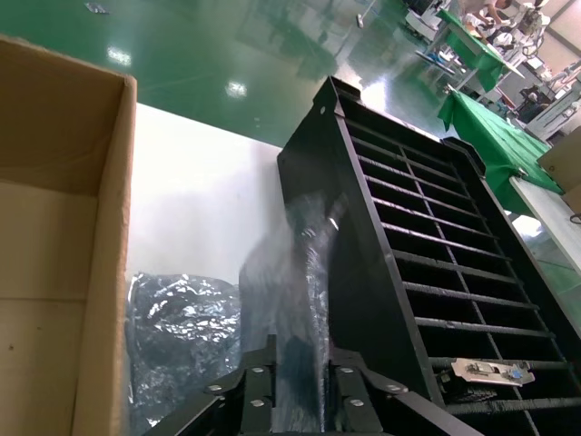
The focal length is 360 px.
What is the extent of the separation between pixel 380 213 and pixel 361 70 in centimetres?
333.4

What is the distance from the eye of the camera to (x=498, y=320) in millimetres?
456

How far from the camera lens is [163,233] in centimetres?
40.4

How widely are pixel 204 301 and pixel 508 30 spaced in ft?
18.92

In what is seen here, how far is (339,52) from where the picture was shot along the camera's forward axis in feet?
11.18

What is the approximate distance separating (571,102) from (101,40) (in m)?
4.86

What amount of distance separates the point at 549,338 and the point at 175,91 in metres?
1.81

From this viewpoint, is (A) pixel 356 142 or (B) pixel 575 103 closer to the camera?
(A) pixel 356 142

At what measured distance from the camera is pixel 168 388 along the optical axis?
30.7 cm

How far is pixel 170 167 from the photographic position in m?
0.47

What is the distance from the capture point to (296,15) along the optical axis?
3402 mm

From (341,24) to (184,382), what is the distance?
4.41 meters

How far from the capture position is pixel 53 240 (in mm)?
335

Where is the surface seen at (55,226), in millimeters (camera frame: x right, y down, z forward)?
(-226, 10, 343)

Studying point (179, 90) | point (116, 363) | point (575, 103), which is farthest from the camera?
point (575, 103)

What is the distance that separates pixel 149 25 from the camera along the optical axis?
80.16 inches

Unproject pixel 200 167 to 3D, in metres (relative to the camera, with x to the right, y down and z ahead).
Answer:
(-0.122, -0.067, 0.494)

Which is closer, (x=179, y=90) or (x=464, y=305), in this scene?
(x=464, y=305)

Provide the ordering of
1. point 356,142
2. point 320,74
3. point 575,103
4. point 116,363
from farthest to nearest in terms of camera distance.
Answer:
1. point 575,103
2. point 320,74
3. point 356,142
4. point 116,363

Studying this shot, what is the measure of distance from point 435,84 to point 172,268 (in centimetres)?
497.5

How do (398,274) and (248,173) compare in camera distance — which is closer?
(398,274)

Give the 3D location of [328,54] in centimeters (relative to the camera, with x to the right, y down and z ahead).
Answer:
(36.5, -146.9, 323.2)

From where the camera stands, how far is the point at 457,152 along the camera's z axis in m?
0.62
